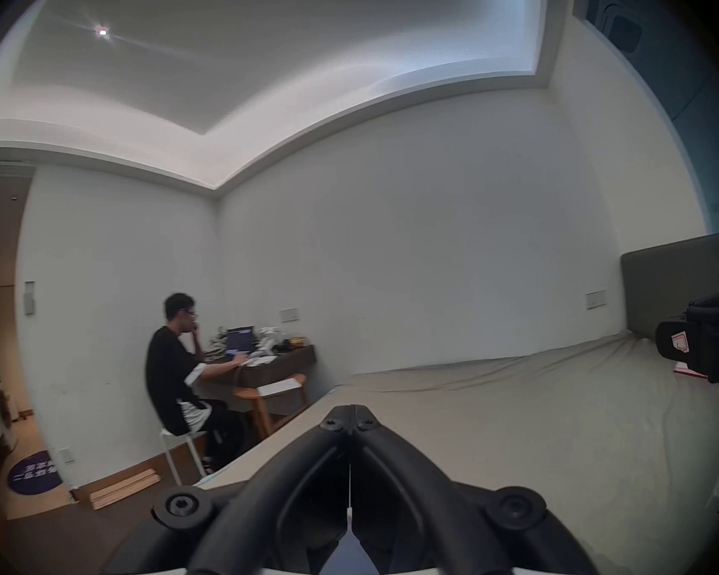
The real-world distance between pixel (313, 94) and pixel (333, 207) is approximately 1.0 metres.
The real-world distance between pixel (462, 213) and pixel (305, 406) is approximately 1.6 metres.
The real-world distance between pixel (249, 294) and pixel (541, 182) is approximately 2.4 metres.
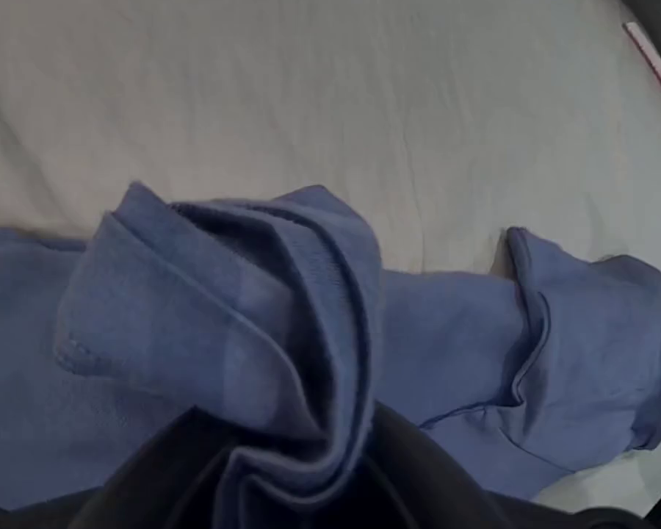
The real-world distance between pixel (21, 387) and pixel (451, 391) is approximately 0.2 metres.
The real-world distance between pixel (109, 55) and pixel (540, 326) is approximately 0.3 metres.
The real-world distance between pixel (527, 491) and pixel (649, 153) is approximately 0.5 metres.
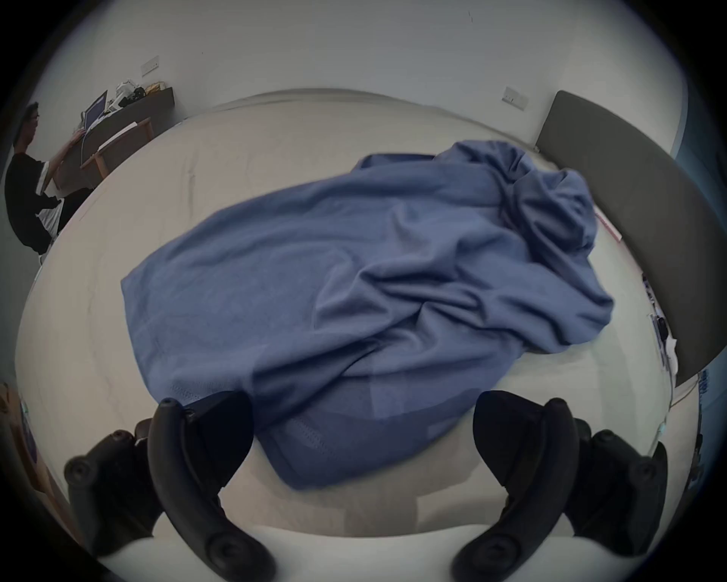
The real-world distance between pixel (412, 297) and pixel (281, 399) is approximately 0.1 metres.
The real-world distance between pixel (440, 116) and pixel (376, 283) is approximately 0.9 metres.
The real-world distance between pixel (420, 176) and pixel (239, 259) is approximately 0.2 metres.
